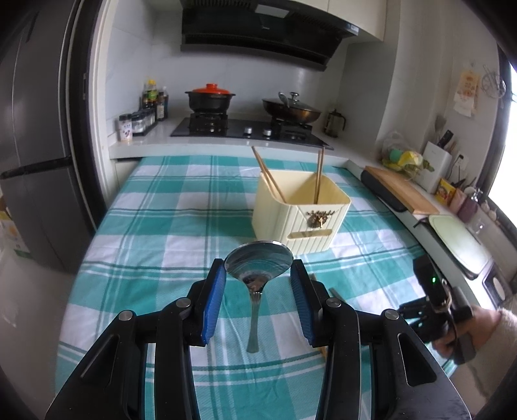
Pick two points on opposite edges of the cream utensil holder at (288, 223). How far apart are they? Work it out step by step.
Actual span ~ 17.5 cm
Edges: (255, 201), (342, 222)
Span in pixels = sqrt((342 - 255)**2 + (222 - 201)**2) = 89 px
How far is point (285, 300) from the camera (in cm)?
30.5
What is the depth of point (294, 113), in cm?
85.1
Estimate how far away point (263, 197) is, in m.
0.365
